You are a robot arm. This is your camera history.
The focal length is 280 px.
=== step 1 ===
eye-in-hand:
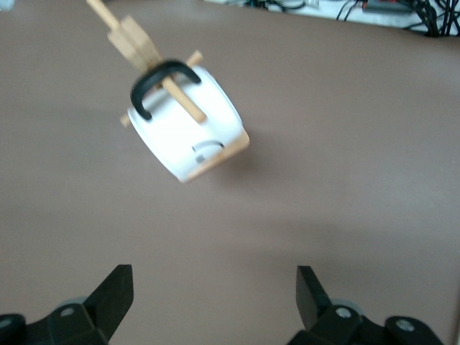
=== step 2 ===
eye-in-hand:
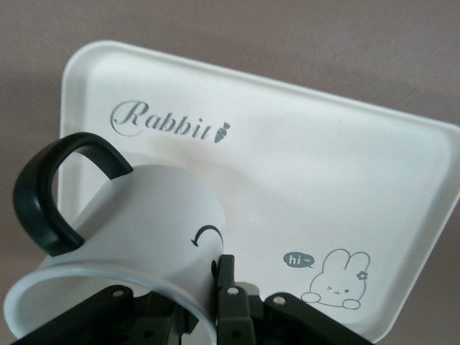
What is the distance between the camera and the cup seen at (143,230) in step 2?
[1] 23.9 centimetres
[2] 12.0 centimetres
[2]
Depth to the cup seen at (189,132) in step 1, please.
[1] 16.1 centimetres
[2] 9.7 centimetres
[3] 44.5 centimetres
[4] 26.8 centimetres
[4]
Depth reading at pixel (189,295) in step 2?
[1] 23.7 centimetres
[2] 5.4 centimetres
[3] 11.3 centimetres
[3]
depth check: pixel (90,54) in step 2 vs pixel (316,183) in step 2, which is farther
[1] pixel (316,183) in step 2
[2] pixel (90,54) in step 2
[1]
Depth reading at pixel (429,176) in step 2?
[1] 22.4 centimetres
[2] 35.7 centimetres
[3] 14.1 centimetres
[1]
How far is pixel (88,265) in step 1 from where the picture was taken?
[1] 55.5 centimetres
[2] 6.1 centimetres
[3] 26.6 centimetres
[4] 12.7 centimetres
[1]
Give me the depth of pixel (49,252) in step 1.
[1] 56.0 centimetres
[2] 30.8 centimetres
[1]
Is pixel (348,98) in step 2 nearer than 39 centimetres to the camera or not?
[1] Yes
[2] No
[1]
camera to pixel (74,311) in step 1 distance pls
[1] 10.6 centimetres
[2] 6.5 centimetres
[1]
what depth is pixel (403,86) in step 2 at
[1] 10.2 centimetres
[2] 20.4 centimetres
[2]
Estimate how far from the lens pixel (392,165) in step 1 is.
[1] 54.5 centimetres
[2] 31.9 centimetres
[1]
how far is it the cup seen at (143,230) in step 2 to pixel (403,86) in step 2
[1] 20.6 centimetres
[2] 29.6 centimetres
[1]
